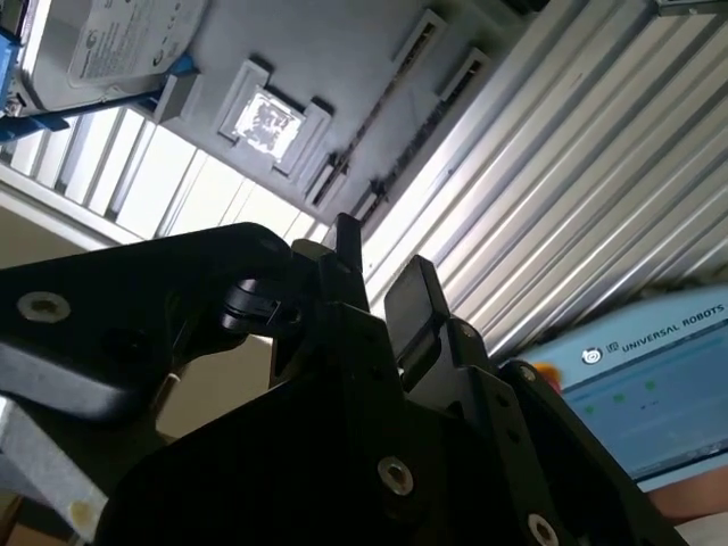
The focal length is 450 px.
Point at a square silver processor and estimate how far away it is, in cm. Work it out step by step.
Position in the image: (269, 125)
Edge pixels: (243, 109), (292, 140)
Span in the image = √((292 − 243)² + (140 − 109)²) = 58 px
Actual span ≈ 3.7 cm
Depth = focal length × actual span / span in the image = 450 × 3.7 / 58 = 28.7 cm
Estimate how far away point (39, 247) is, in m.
0.371
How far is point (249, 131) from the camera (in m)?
0.302
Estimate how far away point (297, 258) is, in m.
0.110
